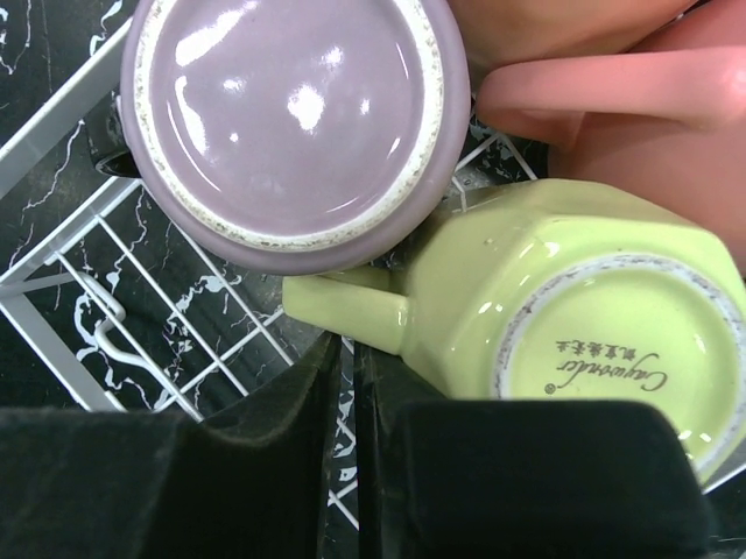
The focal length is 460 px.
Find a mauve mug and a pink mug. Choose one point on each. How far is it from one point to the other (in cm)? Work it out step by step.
Mauve mug: at (296, 127), depth ≈ 10.4 cm
Pink mug: at (646, 121), depth ≈ 11.4 cm
Difference across the image ≈ 8.6 cm
Depth difference = 11.4 - 10.4 = 1.0 cm
Straight-line distance = √(difference across the image² + depth difference²) = √(8.6² + 1.0²) = 8.7 cm
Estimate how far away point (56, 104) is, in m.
0.128
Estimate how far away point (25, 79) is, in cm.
23.3
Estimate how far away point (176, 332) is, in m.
0.251
